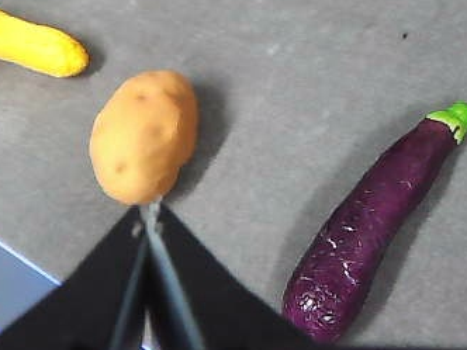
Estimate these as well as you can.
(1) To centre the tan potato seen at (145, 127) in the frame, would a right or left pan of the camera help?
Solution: left
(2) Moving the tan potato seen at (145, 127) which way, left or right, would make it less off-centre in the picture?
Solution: right
